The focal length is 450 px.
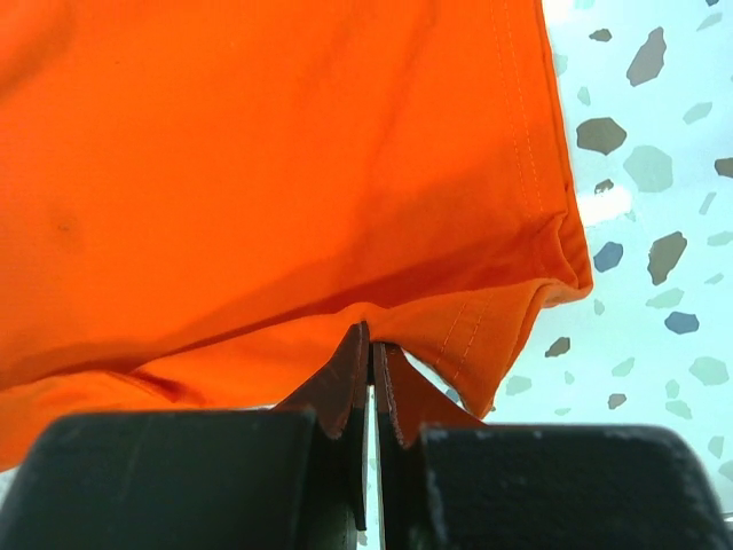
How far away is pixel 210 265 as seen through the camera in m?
0.26

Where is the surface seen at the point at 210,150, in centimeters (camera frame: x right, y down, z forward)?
(-8.7, -6.9, 23.4)

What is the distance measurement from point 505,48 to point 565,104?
0.04 metres

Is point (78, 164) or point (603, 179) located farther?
point (78, 164)

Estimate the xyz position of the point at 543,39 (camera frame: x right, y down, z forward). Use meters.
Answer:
(0.072, -0.104, 0.192)

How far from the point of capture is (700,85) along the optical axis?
189 millimetres

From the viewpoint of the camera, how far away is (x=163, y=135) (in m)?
0.24

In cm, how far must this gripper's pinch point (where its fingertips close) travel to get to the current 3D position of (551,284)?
9.1

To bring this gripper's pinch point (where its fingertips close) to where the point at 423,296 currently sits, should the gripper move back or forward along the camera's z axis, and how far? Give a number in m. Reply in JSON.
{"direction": "forward", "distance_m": 0.092}

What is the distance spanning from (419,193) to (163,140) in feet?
0.45

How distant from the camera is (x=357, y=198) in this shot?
229 millimetres

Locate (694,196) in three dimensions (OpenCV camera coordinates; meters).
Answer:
(0.146, -0.039, 0.203)

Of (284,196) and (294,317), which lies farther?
(294,317)

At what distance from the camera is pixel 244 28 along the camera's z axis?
0.695 feet

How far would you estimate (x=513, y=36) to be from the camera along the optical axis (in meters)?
0.19

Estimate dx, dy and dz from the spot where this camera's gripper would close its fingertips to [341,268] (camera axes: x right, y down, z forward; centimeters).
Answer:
(-1.7, -2.5, 9.4)

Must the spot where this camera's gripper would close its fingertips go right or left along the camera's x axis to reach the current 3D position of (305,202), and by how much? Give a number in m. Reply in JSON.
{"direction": "left", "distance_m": 0.035}

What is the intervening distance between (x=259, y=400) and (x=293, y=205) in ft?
0.38

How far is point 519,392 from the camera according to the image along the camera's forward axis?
25.0 centimetres

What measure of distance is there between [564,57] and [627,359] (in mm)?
152

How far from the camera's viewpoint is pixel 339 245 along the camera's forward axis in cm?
23.9

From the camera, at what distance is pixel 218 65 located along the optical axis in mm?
220

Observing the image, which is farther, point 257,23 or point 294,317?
point 294,317

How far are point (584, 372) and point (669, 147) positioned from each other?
0.12m
